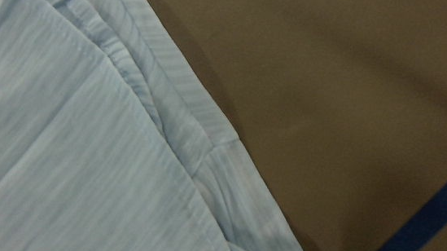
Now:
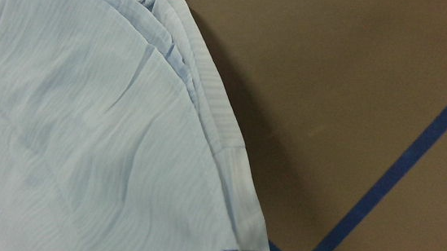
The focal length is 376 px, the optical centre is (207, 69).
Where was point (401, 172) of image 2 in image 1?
[439, 218]
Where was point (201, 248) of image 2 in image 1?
out of view
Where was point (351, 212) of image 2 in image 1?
out of view
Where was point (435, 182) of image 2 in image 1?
out of view
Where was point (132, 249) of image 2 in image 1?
out of view
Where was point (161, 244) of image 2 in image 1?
out of view
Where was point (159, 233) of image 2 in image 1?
out of view
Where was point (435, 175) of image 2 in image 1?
out of view
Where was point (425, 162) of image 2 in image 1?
out of view
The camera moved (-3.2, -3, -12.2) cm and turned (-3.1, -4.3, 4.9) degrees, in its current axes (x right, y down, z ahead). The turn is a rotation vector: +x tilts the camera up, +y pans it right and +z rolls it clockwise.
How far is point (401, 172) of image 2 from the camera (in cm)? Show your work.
Same point in image 1: (439, 218)
Lens distortion: small
With the camera's turn undone = (439, 218) rotated by (3.1, 4.3, -4.9) degrees = (487, 180)
Parallax in x = 487 − 401 = 86 px
Pixels from centre = 487 − 207 = 280 px
Depth = (focal length × move right − pixels from centre × move ahead) / parallax = (376 × (-3.2) − 280 × (-12.2)) / 86 = (-1203.2 − (-3416)) / 86 = 2212.8 / 86 = 25.7 cm
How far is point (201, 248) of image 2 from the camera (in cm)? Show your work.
Same point in image 1: out of view, so can't triangulate
Estimated depth ≈ 18.8 cm
